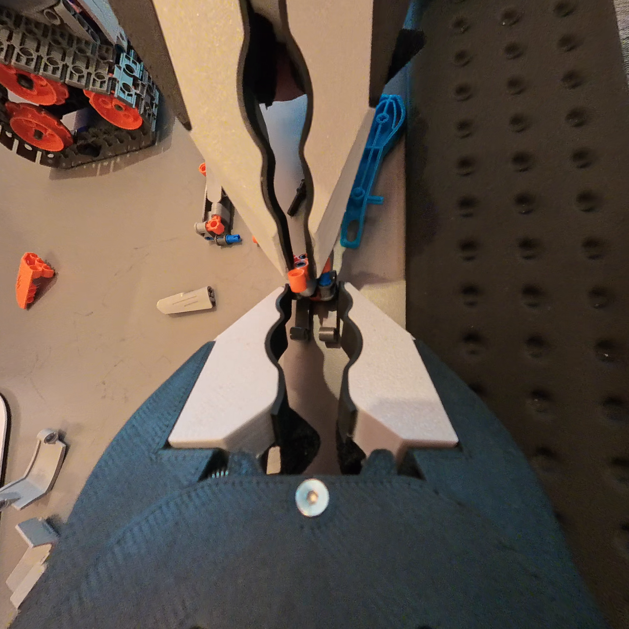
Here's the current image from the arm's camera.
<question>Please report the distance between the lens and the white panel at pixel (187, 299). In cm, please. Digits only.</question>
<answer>17.1</answer>
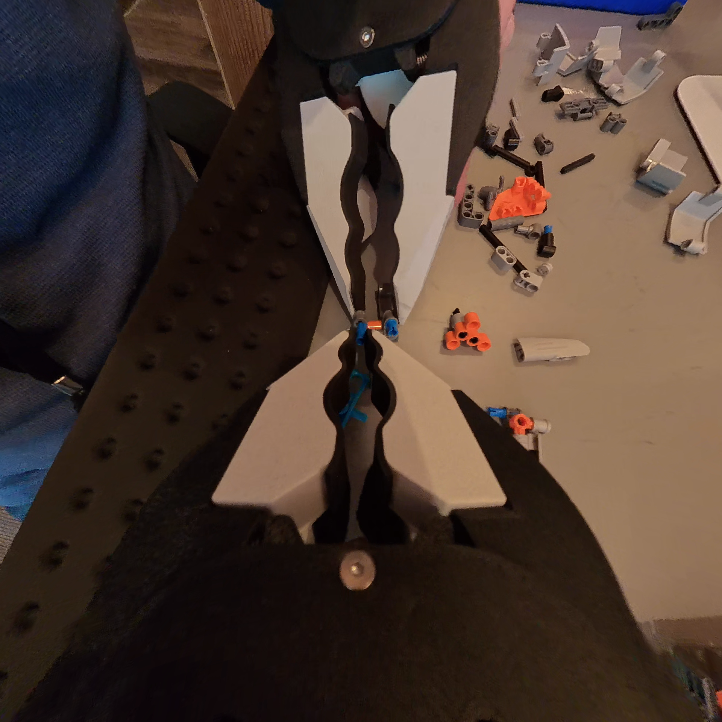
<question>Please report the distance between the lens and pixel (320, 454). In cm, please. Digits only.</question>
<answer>7.4</answer>
